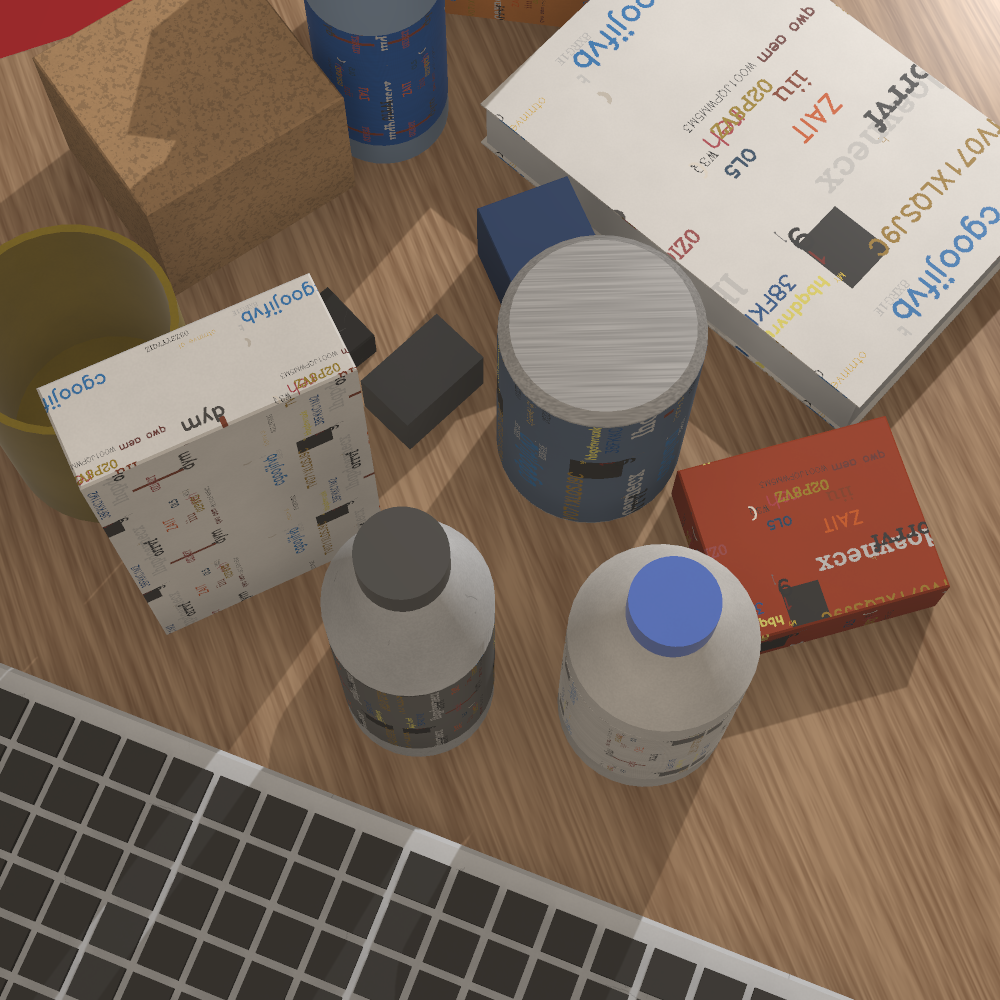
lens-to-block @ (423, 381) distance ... 74.3 centimeters
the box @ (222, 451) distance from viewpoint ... 60.2 centimeters
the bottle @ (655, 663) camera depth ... 61.1 centimeters
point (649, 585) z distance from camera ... 60.0 centimeters
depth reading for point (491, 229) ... 75.1 centimeters
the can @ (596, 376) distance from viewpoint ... 65.3 centimeters
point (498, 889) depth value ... 68.6 centimeters
